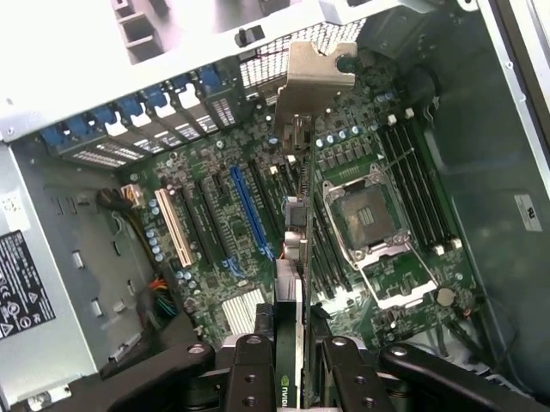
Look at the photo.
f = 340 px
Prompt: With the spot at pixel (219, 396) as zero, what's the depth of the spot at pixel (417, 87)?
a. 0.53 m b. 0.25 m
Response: b.

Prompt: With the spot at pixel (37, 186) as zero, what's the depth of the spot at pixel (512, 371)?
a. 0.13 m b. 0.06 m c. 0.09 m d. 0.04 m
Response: a.

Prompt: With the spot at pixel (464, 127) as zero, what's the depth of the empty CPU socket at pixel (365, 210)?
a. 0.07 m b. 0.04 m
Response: a.

